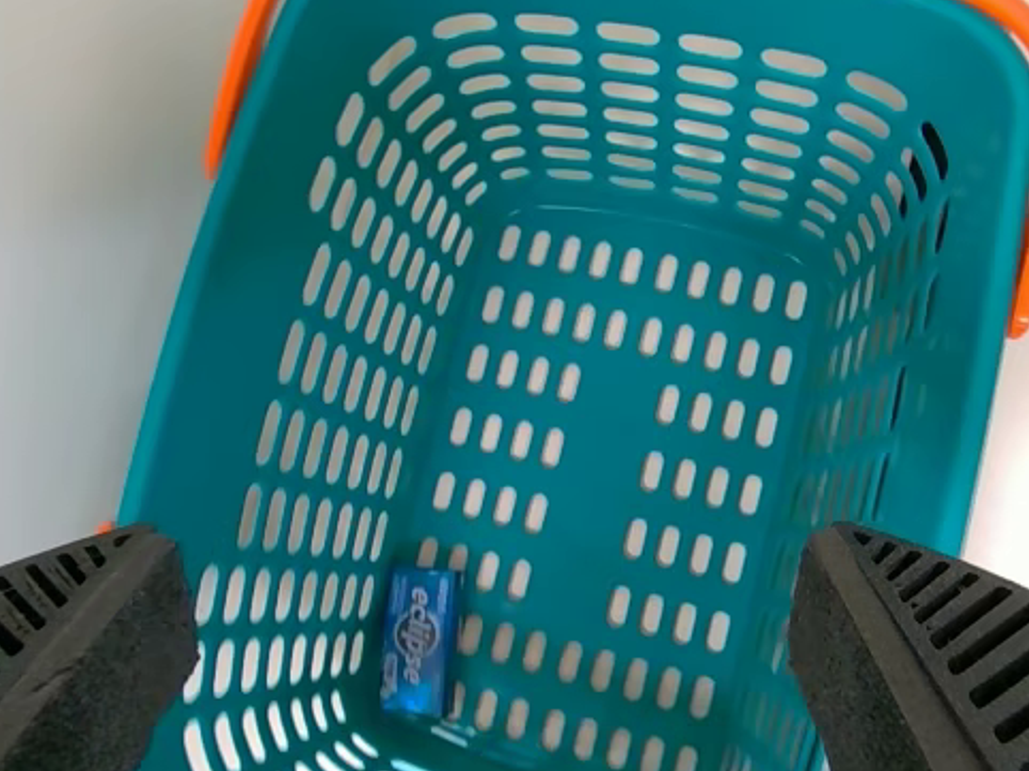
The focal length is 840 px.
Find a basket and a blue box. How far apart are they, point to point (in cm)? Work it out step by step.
Basket: at (600, 285), depth ≈ 47.2 cm
Blue box: at (419, 609), depth ≈ 44.1 cm
Difference in the image plane ≈ 20.4 cm
Depth difference = 47.2 - 44.1 = 3.1 cm
Straight-line distance = √(difference in the image plane² + depth difference²) = √(20.4² + 3.1²) = 20.6 cm
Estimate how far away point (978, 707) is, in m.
0.083
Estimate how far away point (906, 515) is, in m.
0.267
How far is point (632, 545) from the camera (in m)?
0.456
